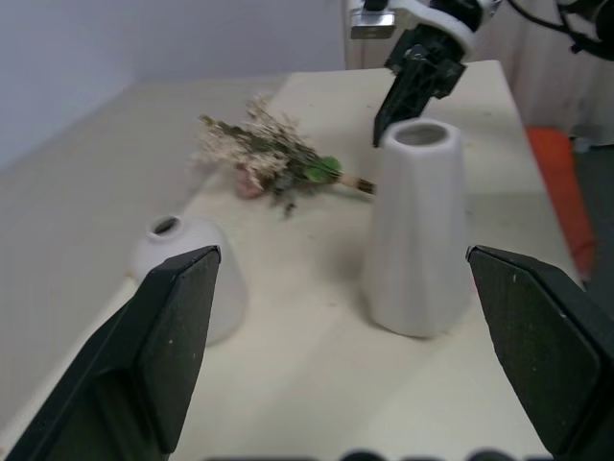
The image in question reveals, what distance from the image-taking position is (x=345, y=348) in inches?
10.62

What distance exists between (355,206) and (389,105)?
107mm

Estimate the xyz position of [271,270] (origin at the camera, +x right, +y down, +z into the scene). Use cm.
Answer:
(-3.1, 3.4, 33.8)

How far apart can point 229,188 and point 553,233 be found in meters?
0.333

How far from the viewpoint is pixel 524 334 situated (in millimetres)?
78

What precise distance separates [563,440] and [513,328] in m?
0.022

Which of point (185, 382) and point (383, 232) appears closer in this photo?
point (185, 382)

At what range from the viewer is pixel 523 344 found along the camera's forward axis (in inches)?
3.08

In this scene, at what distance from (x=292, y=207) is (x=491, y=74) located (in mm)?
429

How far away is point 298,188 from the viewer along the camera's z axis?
1.404ft

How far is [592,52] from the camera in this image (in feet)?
1.023

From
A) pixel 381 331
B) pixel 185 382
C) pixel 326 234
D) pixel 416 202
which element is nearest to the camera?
pixel 185 382

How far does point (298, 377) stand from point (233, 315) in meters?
0.072

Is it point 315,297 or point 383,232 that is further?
point 315,297

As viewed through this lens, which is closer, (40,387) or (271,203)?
(40,387)

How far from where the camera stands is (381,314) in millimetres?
262

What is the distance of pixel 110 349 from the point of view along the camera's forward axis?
61 mm

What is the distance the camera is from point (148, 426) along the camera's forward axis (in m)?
0.066

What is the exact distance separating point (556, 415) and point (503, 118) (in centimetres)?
50.5

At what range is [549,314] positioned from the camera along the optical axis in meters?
0.069

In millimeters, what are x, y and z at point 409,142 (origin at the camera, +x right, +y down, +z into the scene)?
(58, -51, 215)

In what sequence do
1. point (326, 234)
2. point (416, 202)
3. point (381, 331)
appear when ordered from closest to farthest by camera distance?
point (416, 202), point (381, 331), point (326, 234)

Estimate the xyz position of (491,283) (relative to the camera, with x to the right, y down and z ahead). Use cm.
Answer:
(4.5, 1.3, 9.1)
